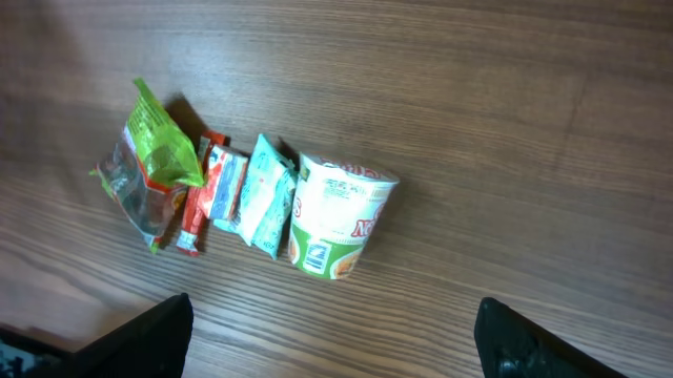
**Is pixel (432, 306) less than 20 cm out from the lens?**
No

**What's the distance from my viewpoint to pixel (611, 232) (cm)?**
31.6 cm

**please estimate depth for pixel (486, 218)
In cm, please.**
34.1 cm

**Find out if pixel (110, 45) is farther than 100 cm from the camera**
No

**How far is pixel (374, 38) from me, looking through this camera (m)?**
0.357 m

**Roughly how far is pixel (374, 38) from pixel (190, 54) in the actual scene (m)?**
0.221 m

